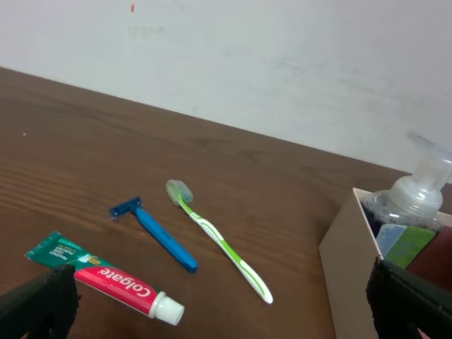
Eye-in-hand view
the toothpaste tube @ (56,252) left or right of hand = Left
the blue razor left or right of hand = Left
the green toothbrush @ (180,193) left or right of hand = Left
the soap bottle @ (406,206) left or right of hand = Right
